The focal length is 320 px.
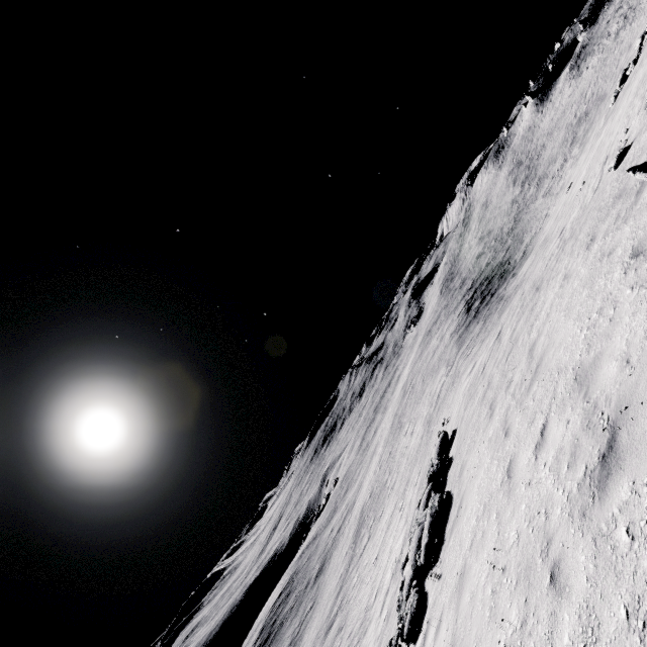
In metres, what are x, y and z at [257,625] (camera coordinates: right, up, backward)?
(-12.19, -55.53, -59.53)

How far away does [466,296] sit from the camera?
49125 millimetres

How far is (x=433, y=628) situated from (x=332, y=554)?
48319mm

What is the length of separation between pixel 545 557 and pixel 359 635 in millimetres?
23661

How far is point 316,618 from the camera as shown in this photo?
3506 centimetres

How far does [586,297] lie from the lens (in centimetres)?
633

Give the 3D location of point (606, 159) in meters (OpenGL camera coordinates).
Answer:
(11.37, 6.61, -13.02)

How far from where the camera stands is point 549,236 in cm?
2105

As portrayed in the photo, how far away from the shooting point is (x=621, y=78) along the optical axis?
899 inches

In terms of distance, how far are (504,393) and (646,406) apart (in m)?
6.27

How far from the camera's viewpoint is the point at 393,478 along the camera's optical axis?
102 feet

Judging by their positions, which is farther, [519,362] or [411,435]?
[411,435]

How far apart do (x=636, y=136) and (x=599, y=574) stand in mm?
11691

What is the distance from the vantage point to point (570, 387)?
5.11m

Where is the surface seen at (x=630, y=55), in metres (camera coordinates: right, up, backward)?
(31.77, 27.79, -33.50)

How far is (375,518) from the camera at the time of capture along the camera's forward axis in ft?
102

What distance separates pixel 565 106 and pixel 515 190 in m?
14.9

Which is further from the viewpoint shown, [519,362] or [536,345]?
[519,362]

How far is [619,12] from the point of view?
50812 mm

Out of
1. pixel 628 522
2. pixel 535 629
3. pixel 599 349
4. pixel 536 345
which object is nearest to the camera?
pixel 628 522

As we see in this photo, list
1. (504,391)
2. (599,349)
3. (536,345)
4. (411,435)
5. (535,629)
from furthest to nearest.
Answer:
(411,435)
(504,391)
(536,345)
(599,349)
(535,629)

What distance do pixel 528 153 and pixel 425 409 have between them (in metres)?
71.6
